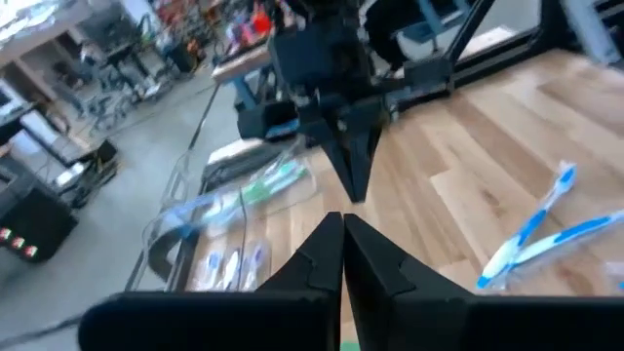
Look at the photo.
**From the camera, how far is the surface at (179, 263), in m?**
0.520 m

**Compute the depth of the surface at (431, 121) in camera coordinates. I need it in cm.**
55.6 cm

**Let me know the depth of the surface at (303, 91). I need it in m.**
0.260 m

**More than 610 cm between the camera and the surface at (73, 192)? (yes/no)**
no

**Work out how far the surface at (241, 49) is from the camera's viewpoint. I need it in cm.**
170.9 cm

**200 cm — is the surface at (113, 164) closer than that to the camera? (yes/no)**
no

